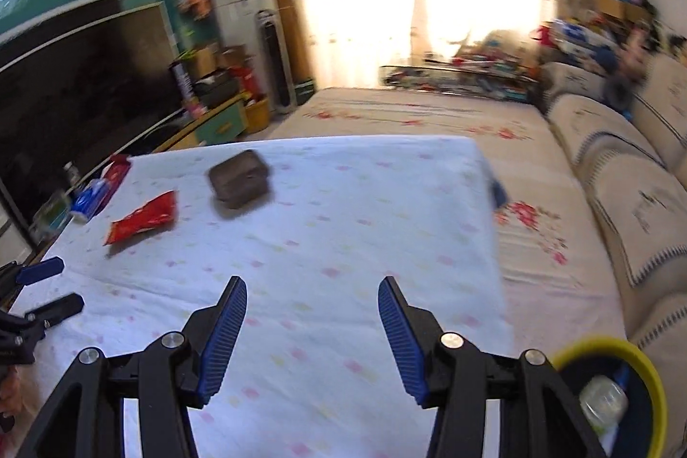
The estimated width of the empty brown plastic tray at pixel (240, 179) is 7.0cm.
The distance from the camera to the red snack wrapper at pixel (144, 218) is 34.1cm.
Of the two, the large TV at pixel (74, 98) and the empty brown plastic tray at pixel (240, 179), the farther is the large TV.
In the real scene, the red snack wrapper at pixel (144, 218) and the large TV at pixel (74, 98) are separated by 153.4cm, point to point.
